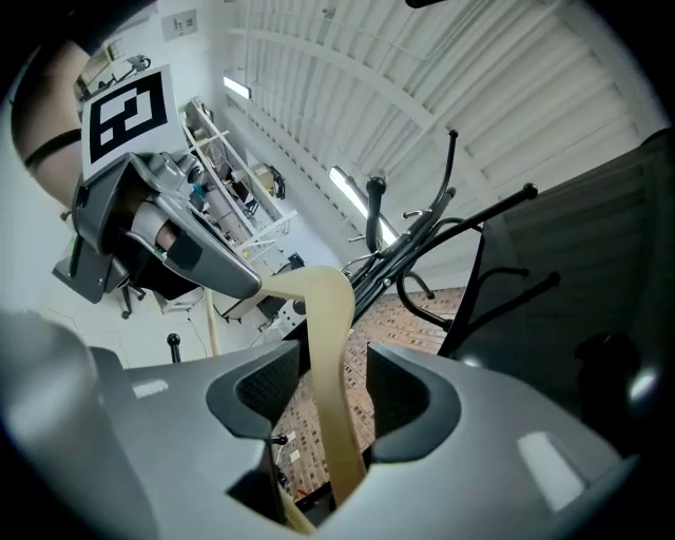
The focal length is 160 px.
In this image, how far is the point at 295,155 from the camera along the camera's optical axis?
2.425 m

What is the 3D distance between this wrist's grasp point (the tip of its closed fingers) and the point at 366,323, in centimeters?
197.2

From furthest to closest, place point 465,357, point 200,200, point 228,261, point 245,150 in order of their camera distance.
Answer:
point 245,150, point 200,200, point 465,357, point 228,261

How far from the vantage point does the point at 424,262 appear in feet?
6.422

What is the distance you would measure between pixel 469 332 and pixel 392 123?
176.4 cm

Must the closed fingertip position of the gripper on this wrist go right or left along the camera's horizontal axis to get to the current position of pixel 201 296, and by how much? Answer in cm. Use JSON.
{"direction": "left", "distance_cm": 183.2}

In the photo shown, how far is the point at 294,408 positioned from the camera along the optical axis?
51.32 inches

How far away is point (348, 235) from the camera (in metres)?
2.647

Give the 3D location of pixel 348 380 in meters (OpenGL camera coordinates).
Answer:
(0.117, -0.989, -1.219)

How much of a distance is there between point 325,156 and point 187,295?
2.658m

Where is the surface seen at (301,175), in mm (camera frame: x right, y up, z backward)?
(-609, 1642, -2603)

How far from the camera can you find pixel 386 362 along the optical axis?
0.272 ft

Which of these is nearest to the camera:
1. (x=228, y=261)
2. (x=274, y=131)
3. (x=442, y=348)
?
(x=228, y=261)

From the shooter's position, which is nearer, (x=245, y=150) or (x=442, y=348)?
(x=442, y=348)

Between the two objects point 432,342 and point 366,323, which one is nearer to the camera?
point 432,342

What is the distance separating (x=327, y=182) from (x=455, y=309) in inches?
93.98

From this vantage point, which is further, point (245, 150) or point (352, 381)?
point (245, 150)

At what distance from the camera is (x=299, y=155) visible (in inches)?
93.77

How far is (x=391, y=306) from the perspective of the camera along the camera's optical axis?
6.111 feet

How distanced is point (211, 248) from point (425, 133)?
1.440 metres

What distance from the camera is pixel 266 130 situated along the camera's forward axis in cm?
244.3

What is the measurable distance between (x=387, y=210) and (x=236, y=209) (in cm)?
182.0

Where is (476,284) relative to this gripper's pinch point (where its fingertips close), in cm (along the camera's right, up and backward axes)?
(22.4, 2.6, -9.1)

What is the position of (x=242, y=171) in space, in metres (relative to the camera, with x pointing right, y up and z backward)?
(-1.259, 1.296, -1.792)

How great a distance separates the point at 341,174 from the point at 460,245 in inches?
57.12

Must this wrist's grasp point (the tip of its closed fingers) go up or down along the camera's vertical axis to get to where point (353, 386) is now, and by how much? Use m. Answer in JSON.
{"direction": "down", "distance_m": 0.918}

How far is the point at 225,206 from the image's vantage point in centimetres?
289.4
